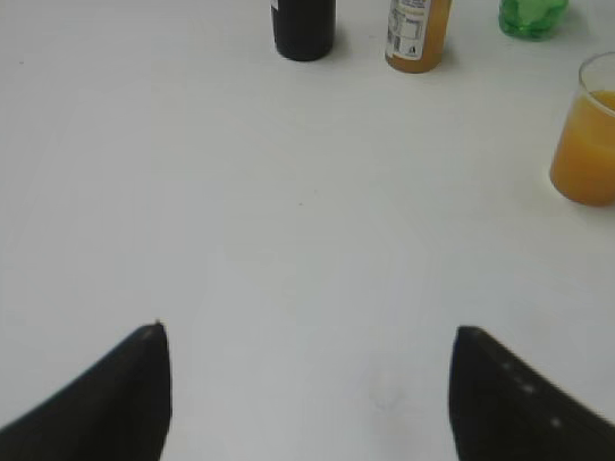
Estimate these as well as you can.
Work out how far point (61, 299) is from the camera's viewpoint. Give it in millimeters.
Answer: Maybe 371 mm.
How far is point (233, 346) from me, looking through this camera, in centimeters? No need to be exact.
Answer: That's 35 cm.
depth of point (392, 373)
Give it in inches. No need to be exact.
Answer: 13 in, roughly.
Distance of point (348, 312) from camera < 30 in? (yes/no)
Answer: Yes
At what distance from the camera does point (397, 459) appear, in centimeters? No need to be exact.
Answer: 31 cm.
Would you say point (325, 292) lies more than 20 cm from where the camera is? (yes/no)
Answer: Yes
